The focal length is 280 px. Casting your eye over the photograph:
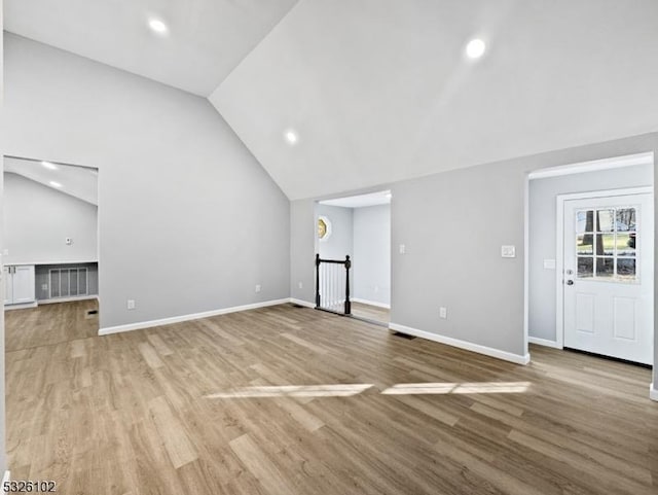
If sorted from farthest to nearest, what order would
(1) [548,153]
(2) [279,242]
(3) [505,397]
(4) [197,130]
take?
(2) [279,242]
(4) [197,130]
(1) [548,153]
(3) [505,397]

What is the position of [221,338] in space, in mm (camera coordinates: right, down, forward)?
(-1473, 1241, 3811)

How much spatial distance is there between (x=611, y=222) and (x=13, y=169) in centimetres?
968

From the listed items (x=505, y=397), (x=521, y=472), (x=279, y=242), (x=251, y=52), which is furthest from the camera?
(x=279, y=242)

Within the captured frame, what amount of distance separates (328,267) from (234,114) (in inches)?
146

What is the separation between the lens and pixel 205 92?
15.1 ft

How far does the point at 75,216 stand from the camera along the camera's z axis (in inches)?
250

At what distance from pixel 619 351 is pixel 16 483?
5.22 meters

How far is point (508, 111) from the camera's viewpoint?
8.70ft

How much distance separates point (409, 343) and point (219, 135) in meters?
4.61

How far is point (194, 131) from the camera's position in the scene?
184 inches

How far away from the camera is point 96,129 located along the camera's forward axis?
3.79 m

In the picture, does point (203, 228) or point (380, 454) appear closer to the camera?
point (380, 454)

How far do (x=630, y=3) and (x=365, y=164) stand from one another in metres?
2.73

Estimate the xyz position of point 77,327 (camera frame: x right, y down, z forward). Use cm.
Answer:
(-385, 123, 426)

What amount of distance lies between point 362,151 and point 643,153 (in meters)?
2.76

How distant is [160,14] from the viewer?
3.01m

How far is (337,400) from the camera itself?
7.55 ft

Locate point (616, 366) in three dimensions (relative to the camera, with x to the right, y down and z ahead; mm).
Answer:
(3070, 1274, 2969)

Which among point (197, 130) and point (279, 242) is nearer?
point (197, 130)

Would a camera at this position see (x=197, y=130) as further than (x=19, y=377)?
Yes

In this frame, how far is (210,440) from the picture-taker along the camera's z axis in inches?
72.4

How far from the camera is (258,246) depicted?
5516mm
